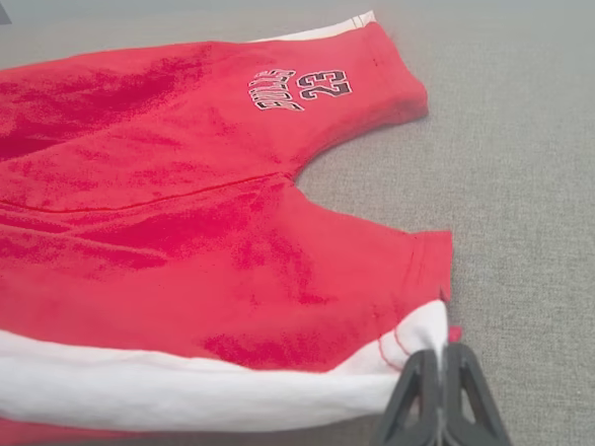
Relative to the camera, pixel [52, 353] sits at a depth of 7 inches.
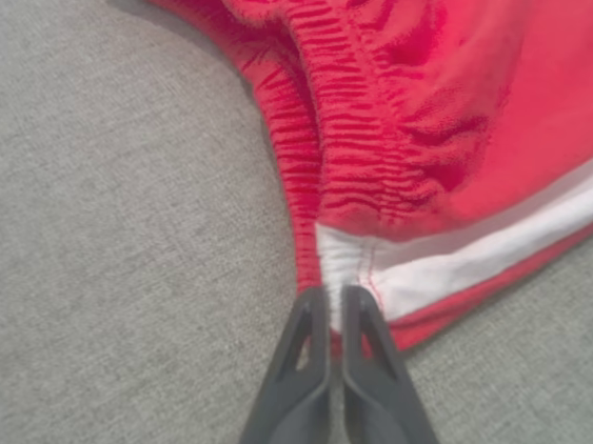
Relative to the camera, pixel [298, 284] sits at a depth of 5 inches.
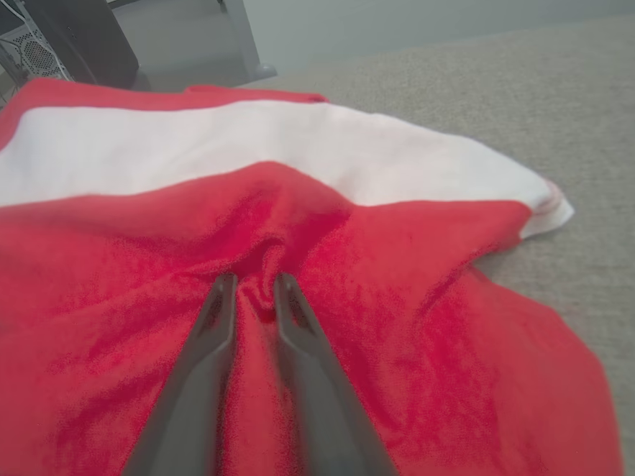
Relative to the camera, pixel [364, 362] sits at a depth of 3 inches.
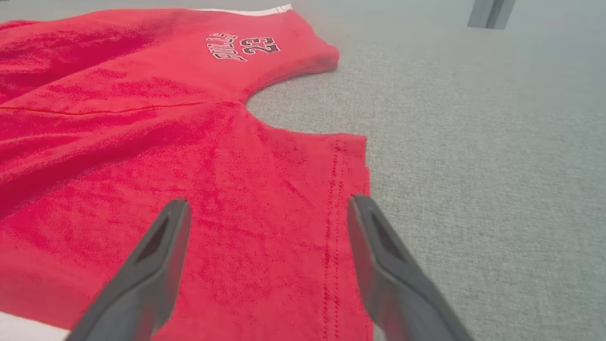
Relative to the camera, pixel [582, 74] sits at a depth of 14 inches.
